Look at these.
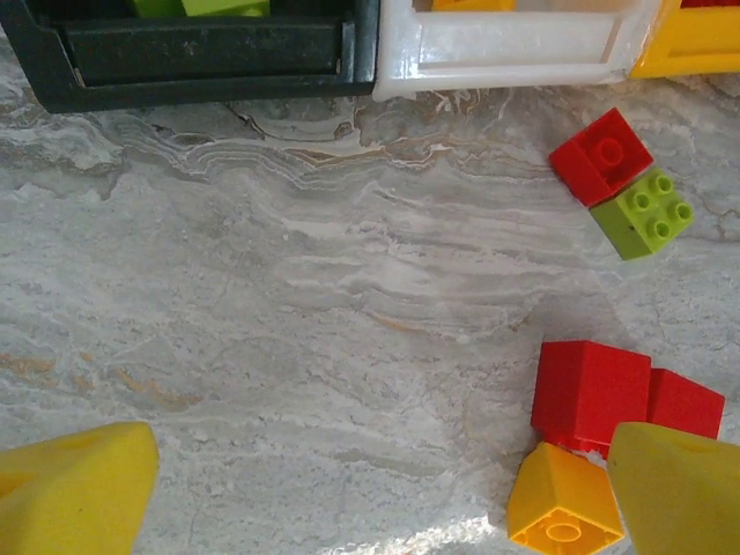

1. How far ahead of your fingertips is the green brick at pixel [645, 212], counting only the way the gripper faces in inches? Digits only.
5.4
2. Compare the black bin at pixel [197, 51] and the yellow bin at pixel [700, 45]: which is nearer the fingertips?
black bin
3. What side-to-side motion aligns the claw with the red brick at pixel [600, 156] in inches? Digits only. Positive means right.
3.9
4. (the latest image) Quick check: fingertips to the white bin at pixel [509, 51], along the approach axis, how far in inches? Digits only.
5.6
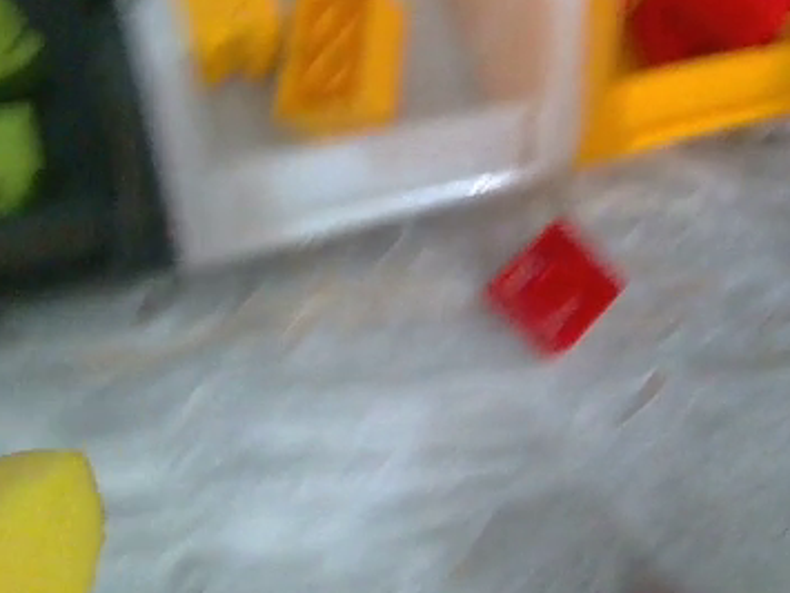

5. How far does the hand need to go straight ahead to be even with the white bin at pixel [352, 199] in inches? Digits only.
6.1
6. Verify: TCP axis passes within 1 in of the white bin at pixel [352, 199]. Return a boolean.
False
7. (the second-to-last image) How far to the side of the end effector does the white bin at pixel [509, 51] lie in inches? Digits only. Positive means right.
2.1
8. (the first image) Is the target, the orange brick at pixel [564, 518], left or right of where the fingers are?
right
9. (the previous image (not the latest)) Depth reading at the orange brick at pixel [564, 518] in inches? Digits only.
7.0
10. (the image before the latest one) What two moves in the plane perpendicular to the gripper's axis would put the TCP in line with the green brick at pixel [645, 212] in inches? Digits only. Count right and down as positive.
4.9, -0.3
